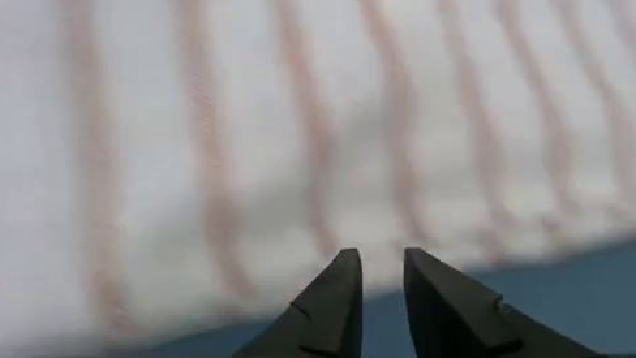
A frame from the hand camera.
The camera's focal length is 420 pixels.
depth reading for point (555, 22):
19.1 cm
point (51, 280) range from camera:
11.6 cm
range point (583, 26) to point (395, 316):
16.2 cm
camera range gap point (583, 26) over point (332, 205):
4.6 cm
